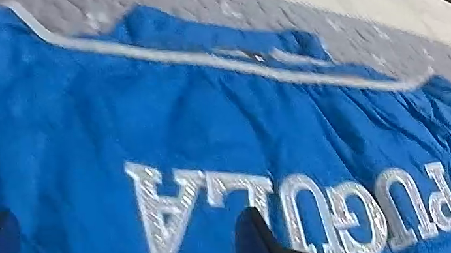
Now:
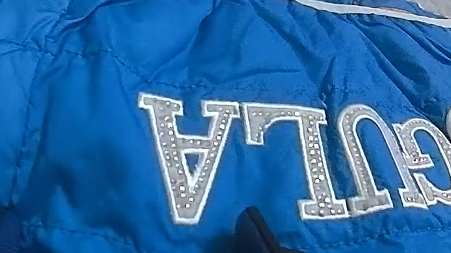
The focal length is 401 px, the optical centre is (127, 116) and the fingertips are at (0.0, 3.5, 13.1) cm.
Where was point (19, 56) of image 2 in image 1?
[30, 131]
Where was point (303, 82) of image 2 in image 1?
[256, 155]
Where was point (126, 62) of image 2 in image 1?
[115, 135]
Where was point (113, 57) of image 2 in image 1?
[104, 130]
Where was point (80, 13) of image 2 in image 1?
[77, 93]
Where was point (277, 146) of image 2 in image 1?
[232, 208]
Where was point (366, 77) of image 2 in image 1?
[310, 148]
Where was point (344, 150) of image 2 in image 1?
[284, 213]
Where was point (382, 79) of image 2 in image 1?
[324, 148]
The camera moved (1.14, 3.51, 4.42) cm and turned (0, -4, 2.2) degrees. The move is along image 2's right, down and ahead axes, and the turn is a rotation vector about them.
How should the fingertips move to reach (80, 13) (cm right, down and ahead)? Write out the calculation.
Same point in image 1: (77, 93)
Lens distortion: small
Corrected for the turn = (77, 93) rotated by (0, 4, -2.2) degrees = (104, 95)
Disparity in y = 95 − 13 = 82 px
Pixels from centre = 95 − 116 = -21 px
Depth = (focal length × move down − pixels from centre × move ahead) ÷ disparity = (401 × 3.51 − (-21) × 4.42) ÷ 82 = (1407.51 − (-92.82)) ÷ 82 = 1500.33 ÷ 82 = 18.3 cm
Right of the camera = (x − centre x) × depth ÷ focal length = (80 − 127) × 18.3 ÷ 401 = -2.1 cm
Down from the camera = (y − centre y) × depth ÷ focal length = (13 − 116) × 18.3 ÷ 401 = -4.7 cm
From the fingertips = (right, down, depth) − fingertips = (-2.1, -4.7, 18.3) − (0.0, 3.5, 13.1) = (-2.1, -8.2, 5.2) cm
Between the fingers? no
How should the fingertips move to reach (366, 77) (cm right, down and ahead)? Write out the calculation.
Same point in image 1: (310, 148)
Lens distortion: too large to triangulate
Depth ≈ 16.4 cm
Right of the camera ≈ 11.2 cm
Down from the camera ≈ -1.8 cm
From the fingertips = (right, down, depth) − fingertips = (11.2, -1.8, 16.4) − (0.0, 3.5, 13.1) = (11.2, -5.3, 3.3) cm
Between the fingers? no
